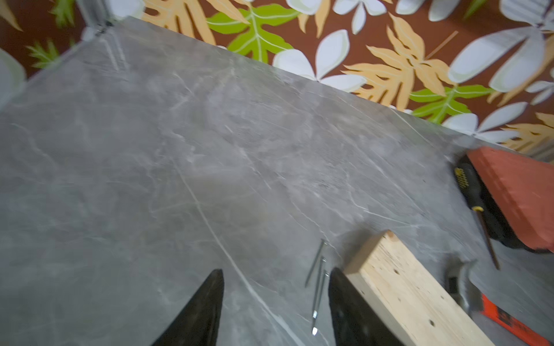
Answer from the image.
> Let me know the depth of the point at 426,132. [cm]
Close to 48.1 cm.
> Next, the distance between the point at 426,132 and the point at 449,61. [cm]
Close to 14.7 cm.
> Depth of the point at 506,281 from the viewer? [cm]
The camera is 30.9 cm from the point at 506,281.
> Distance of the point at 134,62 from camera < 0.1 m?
No
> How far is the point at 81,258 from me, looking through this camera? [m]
Roughly 0.183 m.
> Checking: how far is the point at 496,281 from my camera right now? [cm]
Somewhere near 30.4 cm.
